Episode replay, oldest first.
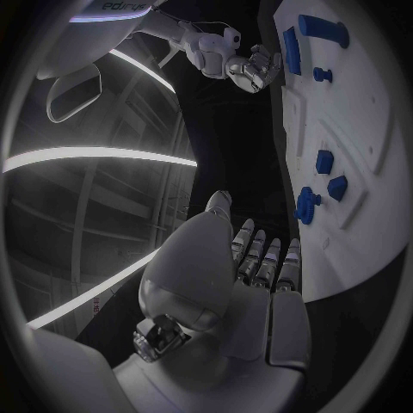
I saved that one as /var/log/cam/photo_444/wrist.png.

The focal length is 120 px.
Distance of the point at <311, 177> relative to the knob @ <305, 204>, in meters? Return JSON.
{"estimate_m": 0.04}
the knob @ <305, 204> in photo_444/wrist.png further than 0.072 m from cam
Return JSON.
{"estimate": true}
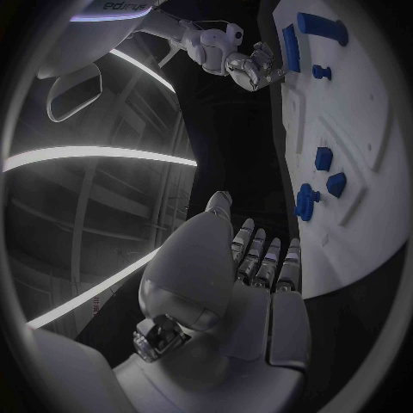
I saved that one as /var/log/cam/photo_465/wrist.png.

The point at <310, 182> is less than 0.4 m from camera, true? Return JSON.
{"estimate": true}
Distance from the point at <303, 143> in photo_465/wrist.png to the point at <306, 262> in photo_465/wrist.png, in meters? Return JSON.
{"estimate_m": 0.19}
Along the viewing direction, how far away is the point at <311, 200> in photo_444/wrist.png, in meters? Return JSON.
{"estimate_m": 0.16}
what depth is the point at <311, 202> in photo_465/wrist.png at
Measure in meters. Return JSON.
{"estimate_m": 0.16}
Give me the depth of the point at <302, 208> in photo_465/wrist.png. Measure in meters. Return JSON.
{"estimate_m": 0.18}
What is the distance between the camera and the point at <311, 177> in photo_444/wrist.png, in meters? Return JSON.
{"estimate_m": 0.16}
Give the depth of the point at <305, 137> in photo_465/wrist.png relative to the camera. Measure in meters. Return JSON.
{"estimate_m": 0.17}
